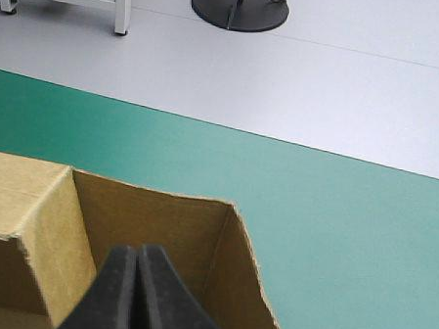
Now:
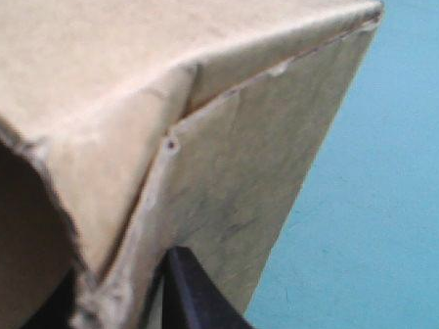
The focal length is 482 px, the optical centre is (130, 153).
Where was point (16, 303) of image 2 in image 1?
out of view
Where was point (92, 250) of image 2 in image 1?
moved
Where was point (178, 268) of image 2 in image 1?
on the gripper
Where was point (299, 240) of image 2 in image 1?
out of view
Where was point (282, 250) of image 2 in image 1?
out of view
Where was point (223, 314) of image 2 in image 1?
on the gripper
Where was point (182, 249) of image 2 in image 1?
on the gripper
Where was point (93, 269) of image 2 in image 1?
moved
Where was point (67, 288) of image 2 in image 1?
on the gripper
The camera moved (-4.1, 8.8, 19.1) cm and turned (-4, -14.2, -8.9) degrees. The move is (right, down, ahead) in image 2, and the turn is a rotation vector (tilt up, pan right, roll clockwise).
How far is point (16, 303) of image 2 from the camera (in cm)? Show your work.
In image 1: out of view, so can't triangulate
Depth by eye: about 26.4 cm
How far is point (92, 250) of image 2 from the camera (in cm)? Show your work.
In image 1: it moved, so can't triangulate
Depth by eye: about 8.1 cm
